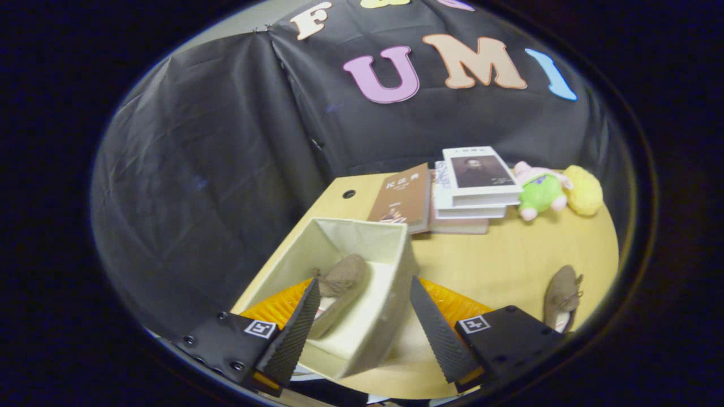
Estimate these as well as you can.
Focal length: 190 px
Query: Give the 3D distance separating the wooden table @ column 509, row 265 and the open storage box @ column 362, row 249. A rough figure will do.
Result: 0.32 m
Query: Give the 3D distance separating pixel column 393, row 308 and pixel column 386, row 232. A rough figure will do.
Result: 0.13 m
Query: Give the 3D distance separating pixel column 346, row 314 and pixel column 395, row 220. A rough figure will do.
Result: 0.26 m
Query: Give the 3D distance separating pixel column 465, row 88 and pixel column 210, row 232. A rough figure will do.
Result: 1.16 m
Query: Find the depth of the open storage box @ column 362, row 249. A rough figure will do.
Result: 0.36 m
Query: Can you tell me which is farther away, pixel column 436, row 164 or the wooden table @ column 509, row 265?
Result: pixel column 436, row 164
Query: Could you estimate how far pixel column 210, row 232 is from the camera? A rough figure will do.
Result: 0.50 m
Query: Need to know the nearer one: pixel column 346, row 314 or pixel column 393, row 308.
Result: pixel column 393, row 308
